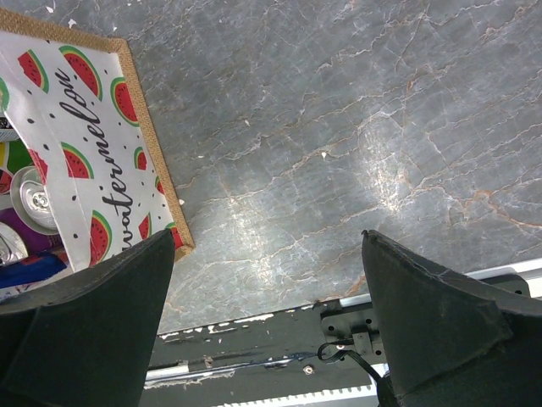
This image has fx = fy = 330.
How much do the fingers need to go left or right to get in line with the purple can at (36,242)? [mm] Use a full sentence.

The arm's lateral step to align the jaws with the purple can at (36,242) is 186 millimetres to the left.

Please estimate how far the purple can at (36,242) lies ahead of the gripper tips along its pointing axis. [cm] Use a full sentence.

In the gripper's forward direction, the gap from the tips to the purple can at (36,242) measures 6.2 centimetres.

